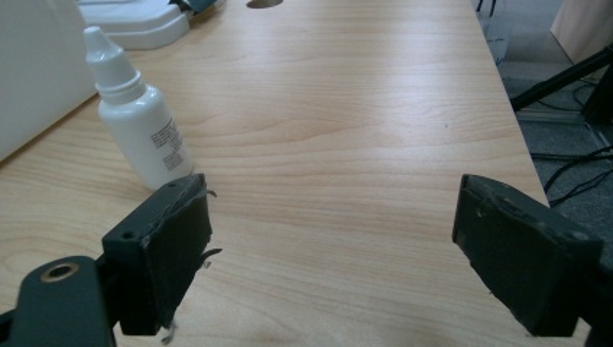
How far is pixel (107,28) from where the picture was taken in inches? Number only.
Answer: 12.8
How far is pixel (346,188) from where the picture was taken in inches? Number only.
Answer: 6.4
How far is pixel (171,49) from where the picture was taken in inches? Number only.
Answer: 12.8
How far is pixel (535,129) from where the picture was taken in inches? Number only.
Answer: 40.9
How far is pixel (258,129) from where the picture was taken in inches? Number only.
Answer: 8.2
